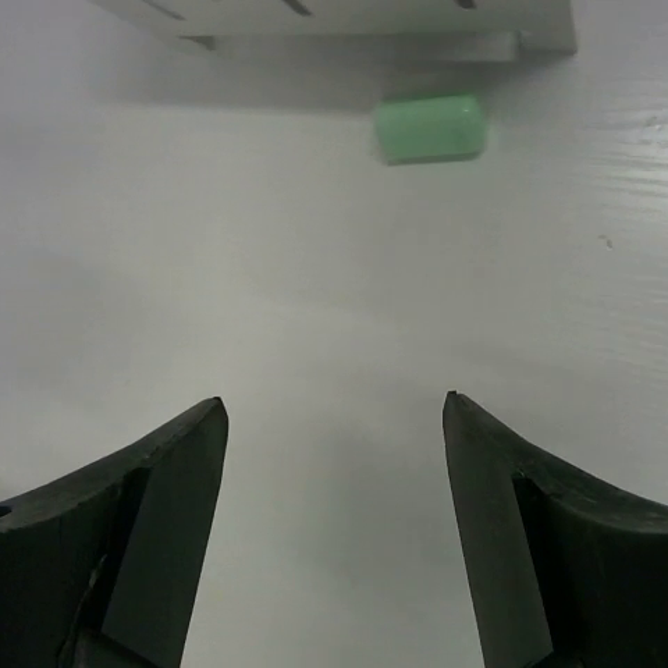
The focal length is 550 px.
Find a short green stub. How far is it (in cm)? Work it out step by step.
Location: (426, 128)
Edge pixels: (377, 135), (485, 124)
Span in pixels = sqrt((485 - 377)**2 + (135 - 124)**2) = 109 px
Real span ~ 4.2 cm
Distance from the camera = focal length * real span / span in pixels = 550 * 4.2 / 109 = 21.2 cm
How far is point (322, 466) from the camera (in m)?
0.253
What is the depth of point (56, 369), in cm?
32.3
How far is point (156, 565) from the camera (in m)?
0.098
